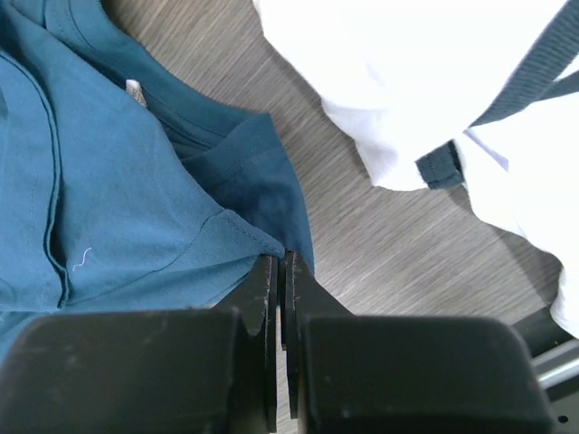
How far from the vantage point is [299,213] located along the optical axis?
19.8cm

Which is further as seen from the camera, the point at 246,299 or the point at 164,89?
the point at 164,89

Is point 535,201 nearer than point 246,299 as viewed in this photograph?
No

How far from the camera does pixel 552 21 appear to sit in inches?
3.97

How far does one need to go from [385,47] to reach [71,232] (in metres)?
0.21

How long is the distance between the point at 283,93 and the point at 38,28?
0.483ft

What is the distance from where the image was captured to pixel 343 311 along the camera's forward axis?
0.08 m

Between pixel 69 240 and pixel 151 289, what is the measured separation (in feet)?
0.22

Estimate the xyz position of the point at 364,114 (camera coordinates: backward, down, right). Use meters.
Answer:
(-0.149, -0.043, 0.031)

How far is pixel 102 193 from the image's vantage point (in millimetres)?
211

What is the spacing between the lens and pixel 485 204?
17.4 centimetres

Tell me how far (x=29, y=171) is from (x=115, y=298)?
9.5 centimetres

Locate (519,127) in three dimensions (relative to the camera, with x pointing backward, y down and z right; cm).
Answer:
(-13.9, -3.5, 9.1)

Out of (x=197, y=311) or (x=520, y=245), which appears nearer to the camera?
(x=197, y=311)

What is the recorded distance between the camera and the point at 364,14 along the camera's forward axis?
0.418ft

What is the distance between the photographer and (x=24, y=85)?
20.6 cm

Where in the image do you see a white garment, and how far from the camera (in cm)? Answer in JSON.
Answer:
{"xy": [434, 81], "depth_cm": 12.2}

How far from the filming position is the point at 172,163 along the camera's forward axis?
189 millimetres
